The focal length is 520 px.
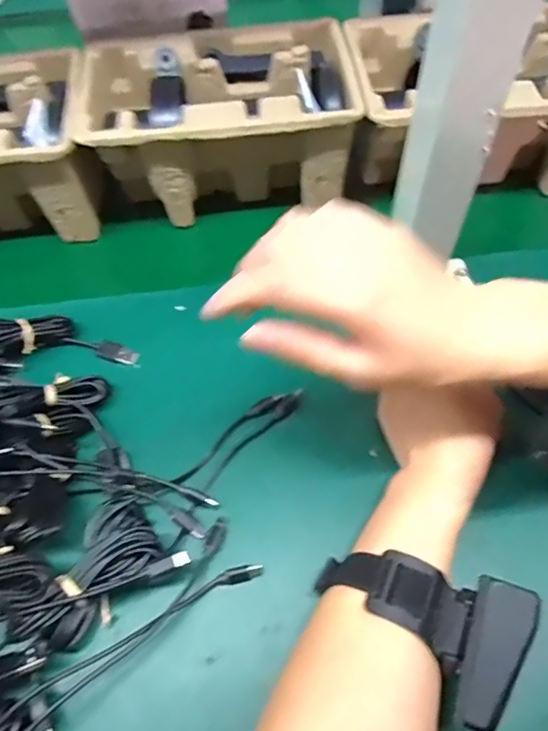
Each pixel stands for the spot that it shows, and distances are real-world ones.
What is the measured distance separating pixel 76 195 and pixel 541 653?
52.5 cm

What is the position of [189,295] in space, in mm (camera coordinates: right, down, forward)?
(-74, -61, 452)

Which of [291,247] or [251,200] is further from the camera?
[251,200]

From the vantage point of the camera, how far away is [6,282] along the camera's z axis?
0.544 metres

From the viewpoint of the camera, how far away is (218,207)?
50.9 cm

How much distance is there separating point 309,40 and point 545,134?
0.749 ft

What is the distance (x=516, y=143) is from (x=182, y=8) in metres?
0.353

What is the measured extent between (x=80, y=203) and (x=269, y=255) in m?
0.290

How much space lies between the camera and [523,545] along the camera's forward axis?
0.406m

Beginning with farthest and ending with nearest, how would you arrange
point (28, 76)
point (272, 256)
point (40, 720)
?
point (28, 76)
point (40, 720)
point (272, 256)

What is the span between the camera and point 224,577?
0.320 metres

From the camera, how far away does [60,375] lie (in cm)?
40.6

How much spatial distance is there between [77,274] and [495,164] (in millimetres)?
443

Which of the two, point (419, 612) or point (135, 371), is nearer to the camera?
point (419, 612)

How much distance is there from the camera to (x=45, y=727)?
0.281 metres

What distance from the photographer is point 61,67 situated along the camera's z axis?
1.498ft

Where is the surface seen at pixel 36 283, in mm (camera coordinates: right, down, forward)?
(-253, -88, 552)

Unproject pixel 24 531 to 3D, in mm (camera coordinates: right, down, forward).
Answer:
(-148, 98, 307)

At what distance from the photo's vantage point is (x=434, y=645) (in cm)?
26.0

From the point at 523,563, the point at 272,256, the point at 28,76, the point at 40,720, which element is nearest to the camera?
the point at 272,256

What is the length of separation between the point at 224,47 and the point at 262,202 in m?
0.139

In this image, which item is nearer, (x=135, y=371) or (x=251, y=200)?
(x=135, y=371)

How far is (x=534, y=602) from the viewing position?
0.880 ft
